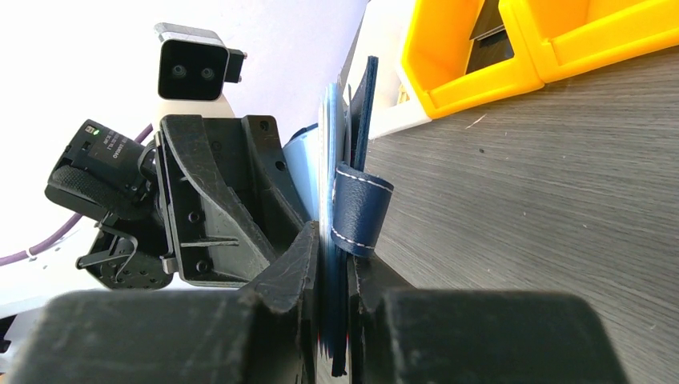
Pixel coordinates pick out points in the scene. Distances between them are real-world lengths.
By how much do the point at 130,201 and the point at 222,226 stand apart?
12.6cm

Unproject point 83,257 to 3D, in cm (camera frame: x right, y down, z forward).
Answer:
(-22.7, 5.7, 30.2)

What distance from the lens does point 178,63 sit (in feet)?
0.695

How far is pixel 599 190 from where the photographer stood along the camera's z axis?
0.736 feet

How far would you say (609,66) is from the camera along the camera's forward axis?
0.242m

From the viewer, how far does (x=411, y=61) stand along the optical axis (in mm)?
335

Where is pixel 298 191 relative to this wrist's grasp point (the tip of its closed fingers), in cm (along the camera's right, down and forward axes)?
(-2.2, -1.8, 5.4)

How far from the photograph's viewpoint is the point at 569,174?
0.801 ft

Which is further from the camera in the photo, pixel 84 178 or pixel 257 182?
pixel 84 178

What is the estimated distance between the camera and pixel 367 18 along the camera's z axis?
0.459 meters

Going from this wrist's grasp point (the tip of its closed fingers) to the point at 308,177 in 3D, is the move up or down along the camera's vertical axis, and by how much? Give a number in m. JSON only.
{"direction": "up", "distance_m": 0.026}

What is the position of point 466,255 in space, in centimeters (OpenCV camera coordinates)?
(10.9, 5.5, 30.1)

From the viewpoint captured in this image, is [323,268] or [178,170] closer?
[323,268]

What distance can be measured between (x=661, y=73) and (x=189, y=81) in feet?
0.979

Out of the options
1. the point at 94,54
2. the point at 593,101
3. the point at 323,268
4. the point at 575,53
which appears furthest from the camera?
the point at 94,54

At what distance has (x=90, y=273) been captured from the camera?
30.1 centimetres

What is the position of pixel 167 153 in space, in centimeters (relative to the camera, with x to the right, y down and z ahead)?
(-10.1, -2.3, 20.0)

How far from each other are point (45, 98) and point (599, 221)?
31.08 inches

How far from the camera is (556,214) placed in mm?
244

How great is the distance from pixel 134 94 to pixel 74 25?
0.443 ft

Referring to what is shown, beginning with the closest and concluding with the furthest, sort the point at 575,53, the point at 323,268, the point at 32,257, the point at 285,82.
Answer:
the point at 323,268, the point at 575,53, the point at 32,257, the point at 285,82

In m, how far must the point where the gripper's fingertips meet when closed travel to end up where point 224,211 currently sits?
0.064

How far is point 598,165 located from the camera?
0.229m

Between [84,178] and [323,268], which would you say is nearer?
[323,268]

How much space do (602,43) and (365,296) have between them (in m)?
0.238

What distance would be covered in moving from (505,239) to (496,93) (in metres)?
0.120

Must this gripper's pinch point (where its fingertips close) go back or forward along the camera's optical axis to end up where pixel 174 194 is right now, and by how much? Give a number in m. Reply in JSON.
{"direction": "forward", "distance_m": 0.050}
